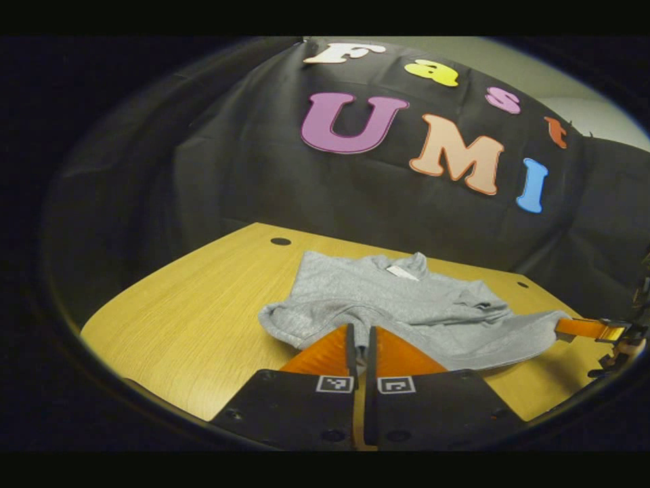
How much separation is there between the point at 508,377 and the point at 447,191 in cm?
62.9

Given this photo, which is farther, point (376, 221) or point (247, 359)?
point (376, 221)

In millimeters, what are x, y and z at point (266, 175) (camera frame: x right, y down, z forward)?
(-203, -256, 673)

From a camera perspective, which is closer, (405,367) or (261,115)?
(405,367)

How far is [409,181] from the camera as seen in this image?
62.3cm

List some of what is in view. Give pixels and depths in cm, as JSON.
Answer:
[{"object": "heathered light-grey sweatshirt", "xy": [400, 305], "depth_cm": 34.6}]

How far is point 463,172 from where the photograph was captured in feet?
1.885

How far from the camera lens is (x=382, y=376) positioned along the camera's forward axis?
0.240 ft

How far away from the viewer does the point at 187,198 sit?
25.91 inches

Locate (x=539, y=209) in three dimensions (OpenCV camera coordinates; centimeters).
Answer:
(83.0, -17.2, 52.3)

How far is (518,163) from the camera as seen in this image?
19.91 inches

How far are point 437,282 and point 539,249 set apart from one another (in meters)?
0.618

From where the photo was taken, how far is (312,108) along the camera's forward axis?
0.566 m

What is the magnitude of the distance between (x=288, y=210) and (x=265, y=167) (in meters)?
0.186

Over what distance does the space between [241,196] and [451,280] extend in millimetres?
717

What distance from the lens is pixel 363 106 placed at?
55.2cm

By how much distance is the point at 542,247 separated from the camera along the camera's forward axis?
558 millimetres

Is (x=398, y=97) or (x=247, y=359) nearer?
(x=247, y=359)
